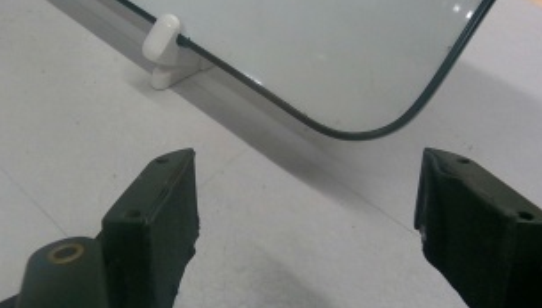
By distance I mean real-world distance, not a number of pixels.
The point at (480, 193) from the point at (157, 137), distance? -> 0.136 m
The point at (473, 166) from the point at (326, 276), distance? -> 0.075 m
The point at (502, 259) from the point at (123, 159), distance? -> 0.142 m
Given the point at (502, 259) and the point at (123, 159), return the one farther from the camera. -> the point at (123, 159)
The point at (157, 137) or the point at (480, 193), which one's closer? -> the point at (480, 193)
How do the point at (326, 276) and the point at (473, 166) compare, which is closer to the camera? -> the point at (473, 166)
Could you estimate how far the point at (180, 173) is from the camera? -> 0.086 m
